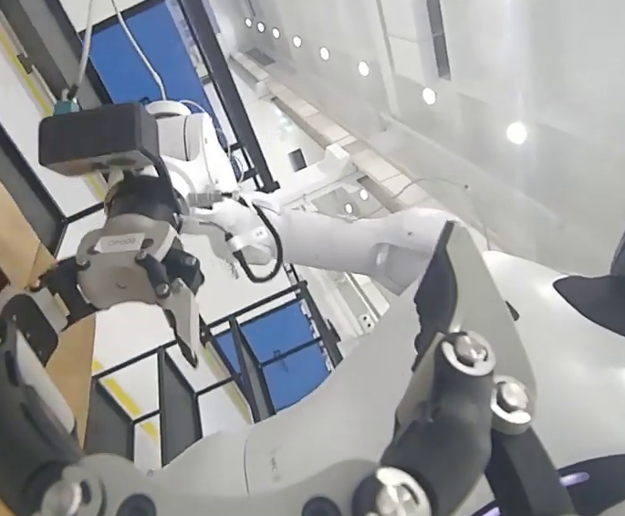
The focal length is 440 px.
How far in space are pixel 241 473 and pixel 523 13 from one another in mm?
5162

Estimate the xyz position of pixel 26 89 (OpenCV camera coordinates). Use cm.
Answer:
(-191.4, -113.0, 255.9)

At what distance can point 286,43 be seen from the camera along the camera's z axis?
22.254 ft

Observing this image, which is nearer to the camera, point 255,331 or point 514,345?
point 514,345

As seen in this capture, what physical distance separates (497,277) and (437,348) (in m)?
0.458

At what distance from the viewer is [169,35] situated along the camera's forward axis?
104.48 inches

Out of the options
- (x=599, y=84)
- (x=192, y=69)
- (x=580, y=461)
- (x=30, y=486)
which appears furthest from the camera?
(x=599, y=84)

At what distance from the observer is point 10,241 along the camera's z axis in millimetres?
395

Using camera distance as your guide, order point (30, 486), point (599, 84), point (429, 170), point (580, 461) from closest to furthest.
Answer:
point (30, 486), point (580, 461), point (599, 84), point (429, 170)

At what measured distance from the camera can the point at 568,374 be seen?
0.429m

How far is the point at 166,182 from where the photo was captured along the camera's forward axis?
1.081 feet

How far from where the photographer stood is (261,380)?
188.8 cm

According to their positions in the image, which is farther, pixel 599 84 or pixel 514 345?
pixel 599 84

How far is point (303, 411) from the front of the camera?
1.904 ft

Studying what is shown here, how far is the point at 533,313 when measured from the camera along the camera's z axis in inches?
18.48

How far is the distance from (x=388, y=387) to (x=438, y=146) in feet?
19.607

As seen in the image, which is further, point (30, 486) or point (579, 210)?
point (579, 210)

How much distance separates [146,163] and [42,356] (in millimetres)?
153

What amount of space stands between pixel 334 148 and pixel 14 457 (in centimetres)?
657.7

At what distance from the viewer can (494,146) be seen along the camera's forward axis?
215.12 inches

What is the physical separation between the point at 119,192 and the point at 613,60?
16.740ft

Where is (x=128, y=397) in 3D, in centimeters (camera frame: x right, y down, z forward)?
(-96.0, 74.2, 224.4)

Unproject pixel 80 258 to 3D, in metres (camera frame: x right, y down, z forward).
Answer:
(-0.159, 0.002, 0.282)
